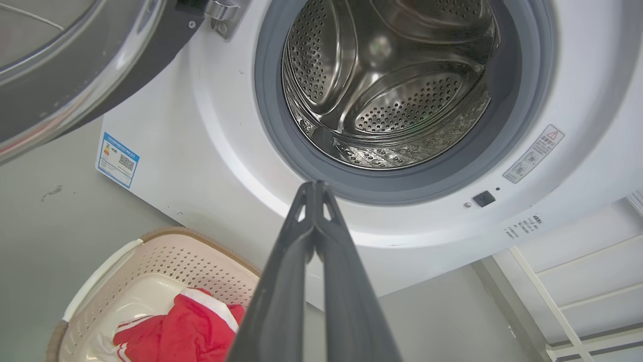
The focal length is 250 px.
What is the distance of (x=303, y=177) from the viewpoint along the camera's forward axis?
1.315 ft

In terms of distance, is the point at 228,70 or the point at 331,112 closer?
the point at 228,70

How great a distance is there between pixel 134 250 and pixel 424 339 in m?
0.906

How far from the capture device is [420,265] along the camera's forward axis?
1.437 feet

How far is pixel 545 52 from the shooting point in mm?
243

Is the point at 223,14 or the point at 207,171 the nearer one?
the point at 223,14

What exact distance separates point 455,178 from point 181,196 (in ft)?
1.523

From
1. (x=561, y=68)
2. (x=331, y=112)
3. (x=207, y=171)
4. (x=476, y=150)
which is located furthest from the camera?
(x=331, y=112)

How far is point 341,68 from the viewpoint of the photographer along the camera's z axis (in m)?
0.658

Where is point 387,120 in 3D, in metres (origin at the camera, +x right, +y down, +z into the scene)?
(0.199, -0.155, 0.730)

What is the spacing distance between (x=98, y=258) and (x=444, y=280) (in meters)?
1.270

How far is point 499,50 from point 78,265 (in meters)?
0.704

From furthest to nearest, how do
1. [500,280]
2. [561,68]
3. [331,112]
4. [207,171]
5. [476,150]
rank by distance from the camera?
[500,280] > [331,112] > [207,171] > [476,150] > [561,68]

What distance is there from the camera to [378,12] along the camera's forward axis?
56.6 cm

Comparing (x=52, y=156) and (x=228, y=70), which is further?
(x=52, y=156)

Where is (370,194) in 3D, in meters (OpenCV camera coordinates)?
(0.080, 0.033, 0.392)

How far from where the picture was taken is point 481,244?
0.383m

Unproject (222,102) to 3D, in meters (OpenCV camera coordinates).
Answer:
(-0.138, -0.101, 0.352)

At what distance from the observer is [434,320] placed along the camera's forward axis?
3.056ft

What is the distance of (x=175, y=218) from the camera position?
0.505m

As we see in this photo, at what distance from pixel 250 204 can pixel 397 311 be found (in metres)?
0.686

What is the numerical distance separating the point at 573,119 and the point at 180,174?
0.558 metres

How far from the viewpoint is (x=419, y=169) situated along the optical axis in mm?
412
